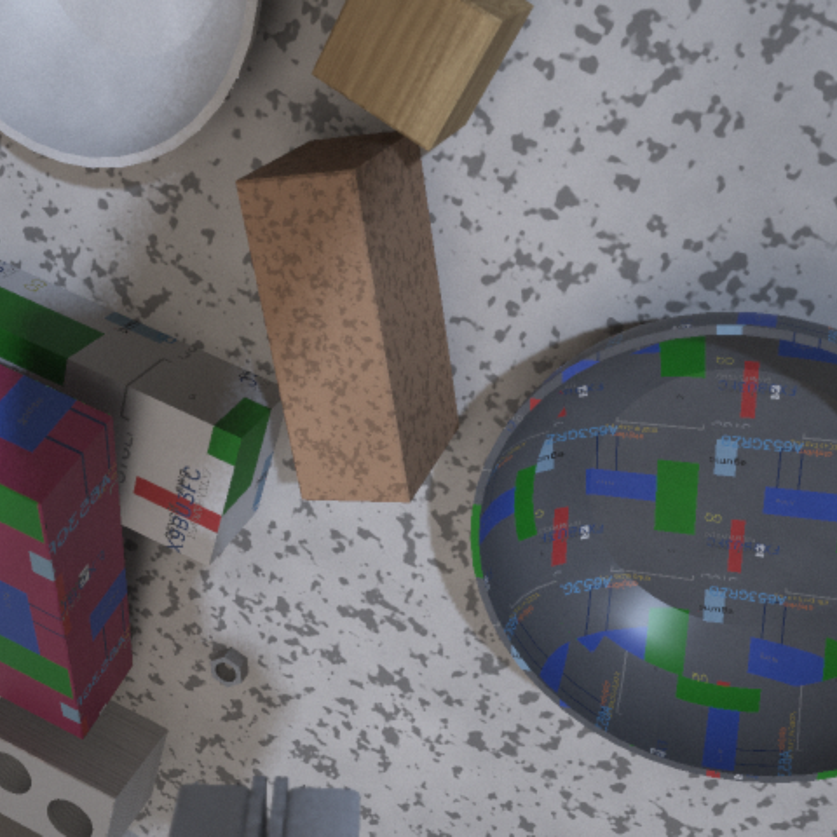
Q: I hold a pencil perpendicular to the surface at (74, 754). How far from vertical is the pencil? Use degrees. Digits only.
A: 90
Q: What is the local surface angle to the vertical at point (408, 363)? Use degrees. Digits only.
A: 0
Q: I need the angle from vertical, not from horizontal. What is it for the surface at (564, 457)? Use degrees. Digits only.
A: 54
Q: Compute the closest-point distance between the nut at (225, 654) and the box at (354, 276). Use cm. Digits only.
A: 11.9
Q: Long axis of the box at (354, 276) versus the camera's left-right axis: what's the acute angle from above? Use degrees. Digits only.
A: 81
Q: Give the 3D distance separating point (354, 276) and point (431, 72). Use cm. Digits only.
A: 5.4
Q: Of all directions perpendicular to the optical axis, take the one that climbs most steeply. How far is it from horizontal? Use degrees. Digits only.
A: 31
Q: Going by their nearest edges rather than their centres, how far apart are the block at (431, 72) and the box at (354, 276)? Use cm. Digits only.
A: 0.9
